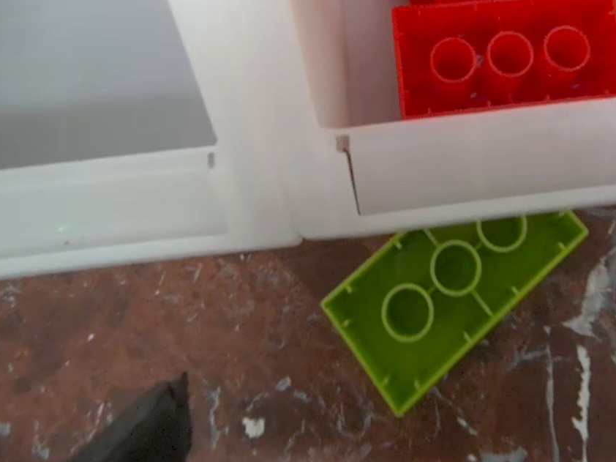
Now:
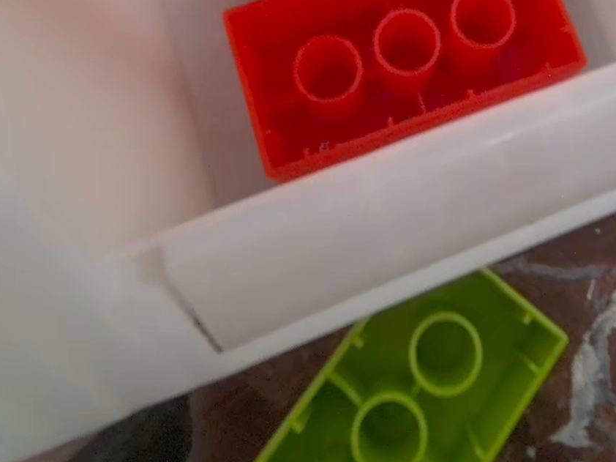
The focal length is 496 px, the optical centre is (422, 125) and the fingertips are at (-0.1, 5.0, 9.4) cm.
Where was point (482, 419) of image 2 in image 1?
[520, 273]
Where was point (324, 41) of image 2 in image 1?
[454, 41]
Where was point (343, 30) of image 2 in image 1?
[468, 37]
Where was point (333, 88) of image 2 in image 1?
[453, 73]
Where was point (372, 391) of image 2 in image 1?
[449, 237]
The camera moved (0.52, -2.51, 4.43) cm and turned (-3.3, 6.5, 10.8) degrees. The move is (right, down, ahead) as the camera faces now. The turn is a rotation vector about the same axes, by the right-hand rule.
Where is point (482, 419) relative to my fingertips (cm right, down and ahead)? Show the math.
In image 1: (520, 273)
Lens distortion: small
Without the rotation = (520, 273) rotated by (3.3, -6.5, -10.8) degrees = (484, 225)
Disparity in y = 225 - 419 = -194 px
Pixels from centre = 225 - 125 = 100 px
Depth = (focal length * move down - pixels from centre * move ahead) / disparity = (496 * (-2.51) - 100 * 4.43) / (-194) = (-1244.96 - 443) / (-194) = -1687.96 / (-194) = 8.7 cm
Right of the camera ~ 1.1 cm
Down from the camera ~ 4.8 cm
Offset = (right, down, depth) - fingertips = (1.1, 4.8, 8.7) - (-0.1, 5.0, 9.4) = (1.2, -0.2, -0.7) cm
Between the fingers? yes
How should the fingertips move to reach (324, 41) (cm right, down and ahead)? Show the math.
In image 1: (454, 41)
Lens distortion: small, but non-square pixels can throw off triangulation
Depth by eye ~ 9.4 cm
Right of the camera = (x - centre x) * depth / focal length = (324 - 422) * 9.4 / 496 = -1.9 cm
Down from the camera = (y - centre y) * depth / focal length = (41 - 125) * 9.4 / 496 = -1.6 cm
Offset = (right, down, depth) - fingertips = (-1.9, -1.6, 9.4) - (-0.1, 5.0, 9.4) = (-1.8, -6.6, 0.0) cm
Between the fingers? no
